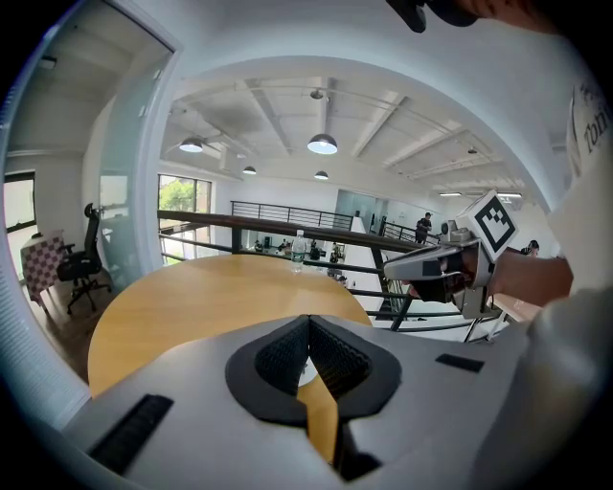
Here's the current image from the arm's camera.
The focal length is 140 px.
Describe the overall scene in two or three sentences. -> A gripper with black fingers points towards a light wooden table on an upper level of a bright, white-walled indoor space. Dark railings run beyond the table, with dome-shaped lamps hanging from the ceiling and a few people in the background. A second device carrying a black-and-white square marker is visible on the right.
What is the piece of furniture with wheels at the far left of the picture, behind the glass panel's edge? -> It is a black office chair.
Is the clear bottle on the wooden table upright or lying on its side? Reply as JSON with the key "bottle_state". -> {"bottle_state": "upright"}
I want to know how far pixel (187, 182) is from the camera. Report lengths in cm. -> 409
how far away is the point @ (308, 372) from the camera in this shot
Report lengths in cm. -> 27
Measure the straight-line distance from pixel (296, 190) to the point @ (308, 372). Report lengths in cm. -> 646
